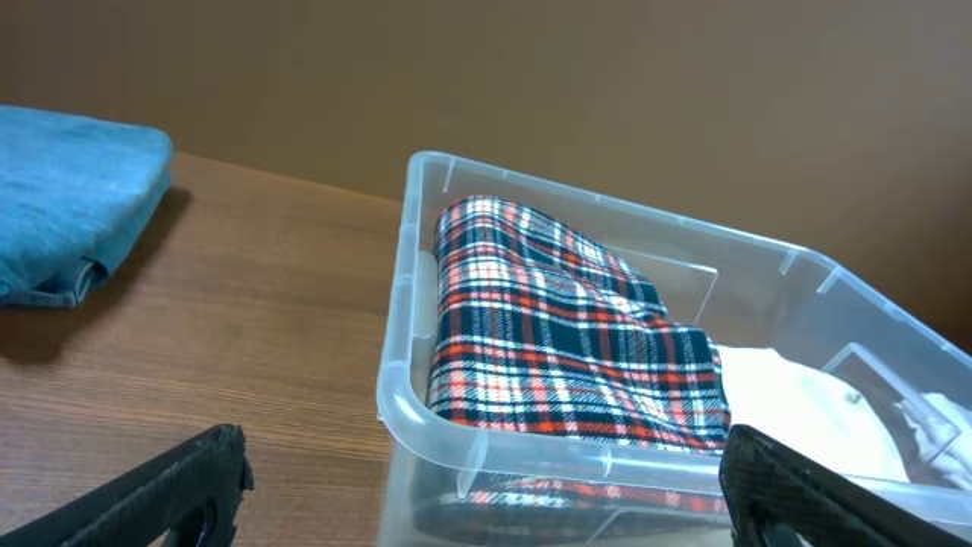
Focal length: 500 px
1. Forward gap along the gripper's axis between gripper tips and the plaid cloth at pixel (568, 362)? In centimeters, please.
approximately 13 centimeters
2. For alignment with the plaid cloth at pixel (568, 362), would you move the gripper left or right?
right
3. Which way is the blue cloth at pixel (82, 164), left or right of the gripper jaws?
left
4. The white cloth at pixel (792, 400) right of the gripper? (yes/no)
yes
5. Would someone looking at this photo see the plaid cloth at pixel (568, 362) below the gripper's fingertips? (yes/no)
no
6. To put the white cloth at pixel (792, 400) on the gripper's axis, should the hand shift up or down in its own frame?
down
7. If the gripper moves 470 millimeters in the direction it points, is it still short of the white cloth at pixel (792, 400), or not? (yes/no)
no
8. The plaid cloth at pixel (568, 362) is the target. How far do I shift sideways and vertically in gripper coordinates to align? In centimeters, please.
right 4 centimeters; down 8 centimeters
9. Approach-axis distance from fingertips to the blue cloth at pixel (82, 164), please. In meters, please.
approximately 0.31 meters
